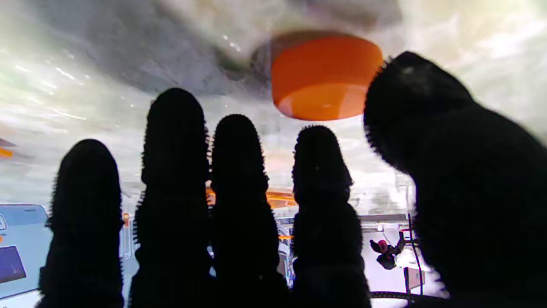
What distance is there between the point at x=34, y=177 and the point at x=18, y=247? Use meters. 0.460 meters
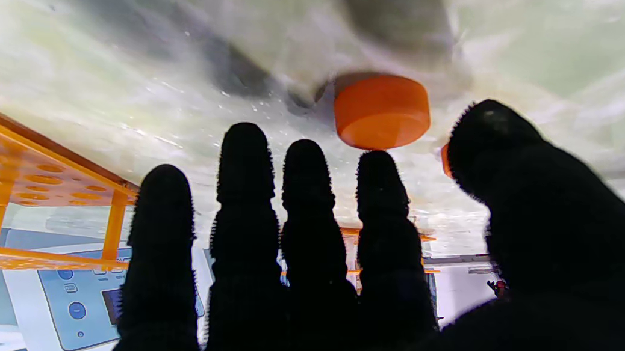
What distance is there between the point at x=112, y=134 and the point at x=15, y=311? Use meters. 0.541 meters
